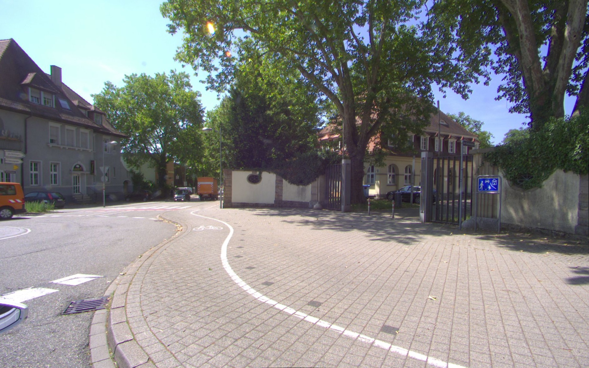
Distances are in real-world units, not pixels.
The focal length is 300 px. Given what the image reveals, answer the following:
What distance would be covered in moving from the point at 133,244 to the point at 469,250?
8511mm

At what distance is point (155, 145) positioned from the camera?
49.2 metres

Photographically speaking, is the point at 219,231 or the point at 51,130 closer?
the point at 219,231

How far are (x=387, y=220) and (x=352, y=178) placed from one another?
299 inches

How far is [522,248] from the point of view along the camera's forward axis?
7361 mm

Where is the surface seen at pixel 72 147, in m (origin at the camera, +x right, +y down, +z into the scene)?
(-23.55, -4.33, 31.86)

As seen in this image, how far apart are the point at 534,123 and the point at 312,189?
11.9 m

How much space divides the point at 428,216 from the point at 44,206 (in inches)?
945

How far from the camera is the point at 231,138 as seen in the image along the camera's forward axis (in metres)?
22.8

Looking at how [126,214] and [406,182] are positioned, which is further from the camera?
[406,182]

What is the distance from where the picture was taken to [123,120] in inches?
1728

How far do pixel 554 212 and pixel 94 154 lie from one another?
40.8 m

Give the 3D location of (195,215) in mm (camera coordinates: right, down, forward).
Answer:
(-5362, 1323, 16330)

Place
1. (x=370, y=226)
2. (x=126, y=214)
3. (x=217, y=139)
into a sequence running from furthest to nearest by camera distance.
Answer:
(x=217, y=139), (x=126, y=214), (x=370, y=226)

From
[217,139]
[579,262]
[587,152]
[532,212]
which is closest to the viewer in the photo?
[579,262]

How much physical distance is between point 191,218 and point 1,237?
22.0 feet

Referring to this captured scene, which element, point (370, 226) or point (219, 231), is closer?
point (219, 231)

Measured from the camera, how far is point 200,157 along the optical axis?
149 ft

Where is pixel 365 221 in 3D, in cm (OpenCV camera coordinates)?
(319, 139, 1362)

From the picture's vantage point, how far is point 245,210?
19392 millimetres

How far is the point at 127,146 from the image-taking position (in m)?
44.9

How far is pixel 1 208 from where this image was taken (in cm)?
1579

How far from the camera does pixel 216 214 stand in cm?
1664
